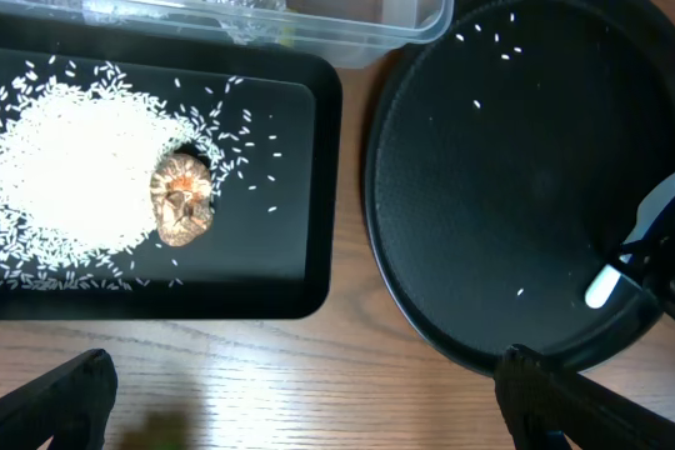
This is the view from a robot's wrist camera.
### To center the gripper on the shallow black rectangular tray at (255,270), go left or right? Tell me briefly.
Looks like left.

